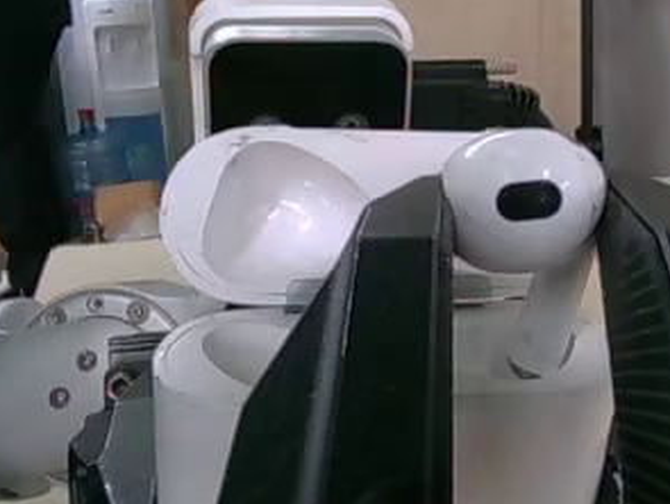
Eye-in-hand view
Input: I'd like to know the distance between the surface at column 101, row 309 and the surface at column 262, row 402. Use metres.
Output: 0.190
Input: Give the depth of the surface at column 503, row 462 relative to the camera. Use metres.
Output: 0.102
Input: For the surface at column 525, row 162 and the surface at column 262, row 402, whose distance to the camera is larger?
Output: surface at column 525, row 162
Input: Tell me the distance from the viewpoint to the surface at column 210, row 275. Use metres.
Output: 0.121
